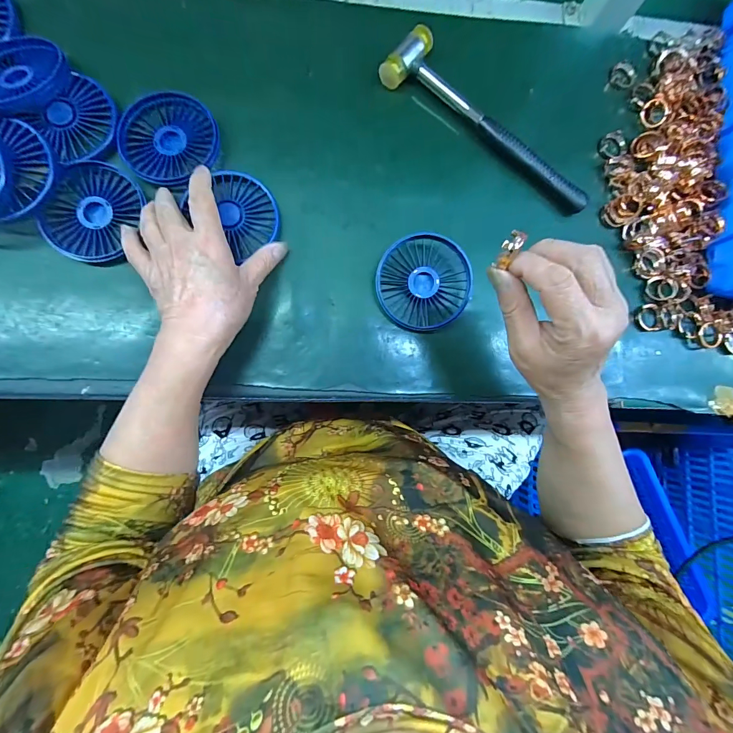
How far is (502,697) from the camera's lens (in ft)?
0.513

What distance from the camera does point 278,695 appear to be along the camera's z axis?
0.484ft

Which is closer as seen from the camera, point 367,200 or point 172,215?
point 172,215

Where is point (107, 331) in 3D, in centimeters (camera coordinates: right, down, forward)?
(-23.0, -3.1, 32.7)

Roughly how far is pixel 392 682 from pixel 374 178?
1.239 ft

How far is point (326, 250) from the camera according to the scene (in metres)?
0.355

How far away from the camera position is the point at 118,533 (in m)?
0.271

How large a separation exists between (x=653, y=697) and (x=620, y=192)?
40.7 cm

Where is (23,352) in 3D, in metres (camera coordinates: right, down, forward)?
(-0.296, -0.012, 0.318)

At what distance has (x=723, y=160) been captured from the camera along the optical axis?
38.1cm

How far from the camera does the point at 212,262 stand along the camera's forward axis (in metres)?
0.281

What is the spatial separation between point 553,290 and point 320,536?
201mm

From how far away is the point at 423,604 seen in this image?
7.22 inches

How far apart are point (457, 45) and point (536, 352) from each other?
0.371 meters

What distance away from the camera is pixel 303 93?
1.184 feet

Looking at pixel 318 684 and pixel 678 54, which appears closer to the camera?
pixel 318 684

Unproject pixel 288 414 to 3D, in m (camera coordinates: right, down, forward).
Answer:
(-0.118, 0.072, 0.557)

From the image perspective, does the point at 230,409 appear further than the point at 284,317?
Yes

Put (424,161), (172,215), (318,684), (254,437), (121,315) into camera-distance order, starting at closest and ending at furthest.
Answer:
1. (318,684)
2. (172,215)
3. (121,315)
4. (424,161)
5. (254,437)

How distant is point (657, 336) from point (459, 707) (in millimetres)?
382

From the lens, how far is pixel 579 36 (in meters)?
0.390

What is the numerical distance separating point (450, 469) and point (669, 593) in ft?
0.570

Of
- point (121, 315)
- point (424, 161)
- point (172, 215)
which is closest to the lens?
point (172, 215)
